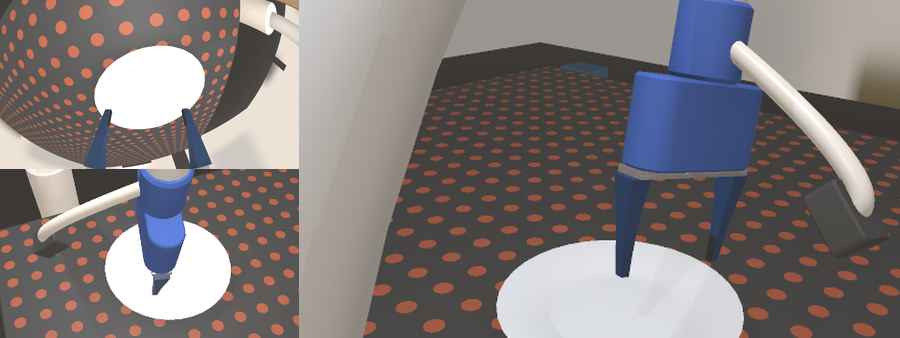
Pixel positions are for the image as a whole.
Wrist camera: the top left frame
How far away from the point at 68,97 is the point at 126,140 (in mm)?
228

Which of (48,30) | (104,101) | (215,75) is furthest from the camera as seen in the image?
(215,75)

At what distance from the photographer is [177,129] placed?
33.8 centimetres

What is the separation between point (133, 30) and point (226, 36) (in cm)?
15.5

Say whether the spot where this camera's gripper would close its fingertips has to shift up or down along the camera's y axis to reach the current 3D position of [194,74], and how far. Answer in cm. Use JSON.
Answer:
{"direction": "up", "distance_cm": 4.8}

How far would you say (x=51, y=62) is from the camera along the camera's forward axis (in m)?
0.108

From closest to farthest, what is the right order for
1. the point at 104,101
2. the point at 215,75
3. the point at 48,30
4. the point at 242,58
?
the point at 48,30 < the point at 104,101 < the point at 215,75 < the point at 242,58

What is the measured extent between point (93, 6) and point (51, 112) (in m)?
0.227

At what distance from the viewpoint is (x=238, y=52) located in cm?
136.3

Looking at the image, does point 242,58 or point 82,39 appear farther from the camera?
point 242,58

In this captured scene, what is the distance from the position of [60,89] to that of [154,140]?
0.336 metres

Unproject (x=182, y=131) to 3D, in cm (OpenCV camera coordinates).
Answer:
(11.8, 16.9, 35.7)

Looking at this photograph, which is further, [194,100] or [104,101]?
[194,100]

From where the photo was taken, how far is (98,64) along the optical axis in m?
0.133

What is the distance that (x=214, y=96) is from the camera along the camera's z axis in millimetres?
258

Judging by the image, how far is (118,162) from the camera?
53.3 centimetres

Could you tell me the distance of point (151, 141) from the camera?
0.352 m

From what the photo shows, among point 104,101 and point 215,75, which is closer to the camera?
point 104,101

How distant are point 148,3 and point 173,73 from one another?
0.353ft

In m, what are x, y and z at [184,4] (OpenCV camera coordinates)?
(0.042, -0.098, 0.103)

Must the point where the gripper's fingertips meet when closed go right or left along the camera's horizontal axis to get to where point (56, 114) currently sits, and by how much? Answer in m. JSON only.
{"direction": "left", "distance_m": 0.204}

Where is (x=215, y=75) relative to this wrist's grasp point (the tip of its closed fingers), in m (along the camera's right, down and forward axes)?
(0.142, -0.051, 0.071)

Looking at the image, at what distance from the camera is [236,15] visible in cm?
11.8

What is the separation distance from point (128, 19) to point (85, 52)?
0.066m

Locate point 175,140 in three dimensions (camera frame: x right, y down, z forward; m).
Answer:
(0.114, 0.242, 0.418)

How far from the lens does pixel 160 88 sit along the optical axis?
0.598 ft

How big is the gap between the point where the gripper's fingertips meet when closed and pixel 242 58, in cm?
225.3
